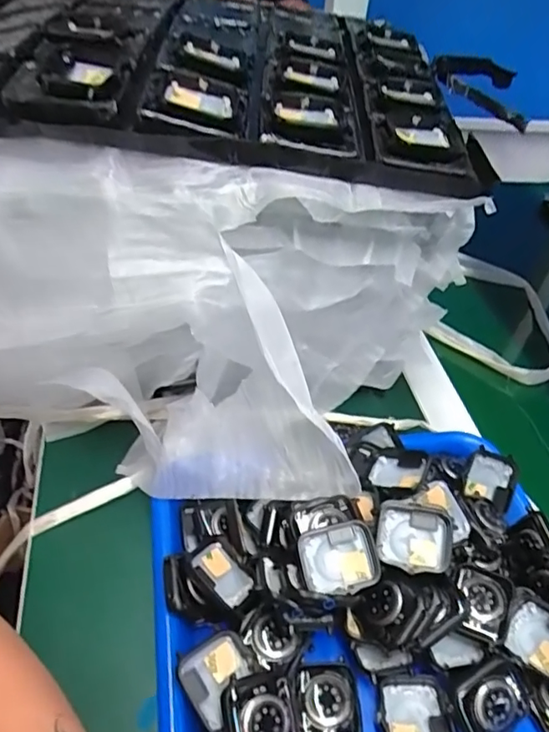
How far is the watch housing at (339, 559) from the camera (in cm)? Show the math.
Opposite edges: (301, 570), (374, 552)
Real size ≈ 4.2 cm
Size in the image = √((374 − 301)² + (570 − 552)²) = 75 px
Focal length ≈ 550 px
Distance from the camera = focal length × real size ÷ size in the image = 550 × 4.2 ÷ 75 = 30.8 cm
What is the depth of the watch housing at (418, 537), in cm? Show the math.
Opposite edges: (376, 537), (452, 537)
Real size ≈ 4.4 cm
Size in the image = 452 − 376 = 76 px
Distance from the camera = focal length × real size ÷ size in the image = 550 × 4.4 ÷ 76 = 31.8 cm
